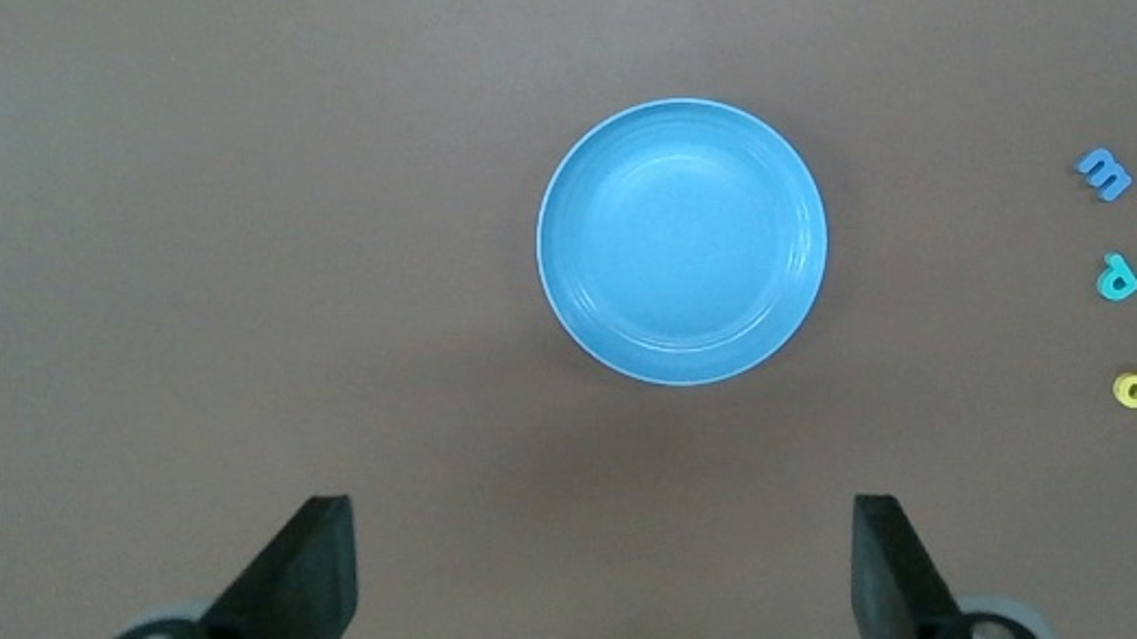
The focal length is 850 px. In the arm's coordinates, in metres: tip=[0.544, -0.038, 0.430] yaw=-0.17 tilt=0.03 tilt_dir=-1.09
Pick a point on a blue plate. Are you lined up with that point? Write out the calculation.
Blue plate: pixel (684, 223)
Where the gripper would land: (635, 217)
Offset right in the picture ≈ 0.034 m
Offset up in the picture ≈ -0.005 m
Picture right, in the arm's axes = (cos(yaw), sin(yaw)) = (cos(-0.17), sin(-0.17)) = (0.986, -0.169)
Picture up, in the arm's axes = (-sin(yaw), cos(yaw)) = (0.169, 0.986)
Move = offset right · picture right + offset up · picture up = 0.034 · (0.986, -0.169) + (-0.005) · (0.169, 0.986) = (0.033, -0.011) m
New position = tip + move = (0.544, -0.038) + (0.033, -0.011) = (0.577, -0.049) m
Distance to move = √(0.033² + (-0.011)²) = 0.035 m
Lined up (within 0.02 m)? 0.035 ≥ 0.02, so no
